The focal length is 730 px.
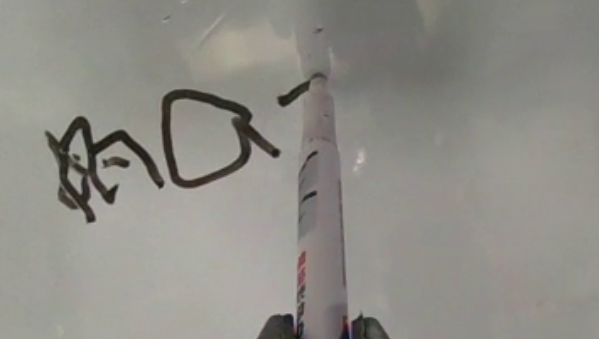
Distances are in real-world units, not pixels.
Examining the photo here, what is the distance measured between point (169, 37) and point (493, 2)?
0.08 metres

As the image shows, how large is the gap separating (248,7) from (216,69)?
1.9cm

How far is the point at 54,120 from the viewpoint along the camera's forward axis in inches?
8.00

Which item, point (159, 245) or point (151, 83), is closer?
point (151, 83)

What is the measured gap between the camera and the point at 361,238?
0.744 ft

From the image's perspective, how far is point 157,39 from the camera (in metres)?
0.19

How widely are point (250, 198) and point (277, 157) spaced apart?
1.7 cm

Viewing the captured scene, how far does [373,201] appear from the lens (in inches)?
8.62

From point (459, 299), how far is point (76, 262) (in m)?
0.13

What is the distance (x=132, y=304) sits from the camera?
0.796ft

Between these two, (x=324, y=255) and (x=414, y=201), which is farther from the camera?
(x=414, y=201)

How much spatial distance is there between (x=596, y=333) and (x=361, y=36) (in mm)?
147

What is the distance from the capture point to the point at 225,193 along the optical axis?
0.22m

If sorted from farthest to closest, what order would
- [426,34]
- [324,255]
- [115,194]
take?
1. [115,194]
2. [426,34]
3. [324,255]

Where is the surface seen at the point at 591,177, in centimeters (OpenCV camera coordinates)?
(8.8, 0.3, 21.5)

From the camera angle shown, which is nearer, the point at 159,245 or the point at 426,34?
the point at 426,34

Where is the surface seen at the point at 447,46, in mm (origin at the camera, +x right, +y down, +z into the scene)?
(39, -32, 191)

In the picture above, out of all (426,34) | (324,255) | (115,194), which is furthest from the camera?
(115,194)

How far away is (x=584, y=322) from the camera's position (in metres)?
0.25

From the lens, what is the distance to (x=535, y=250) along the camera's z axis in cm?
23.1

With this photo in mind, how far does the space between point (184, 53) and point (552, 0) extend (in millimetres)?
94

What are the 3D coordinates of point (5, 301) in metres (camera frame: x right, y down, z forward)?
(-0.097, 0.044, 0.242)

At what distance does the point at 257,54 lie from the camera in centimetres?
19.2
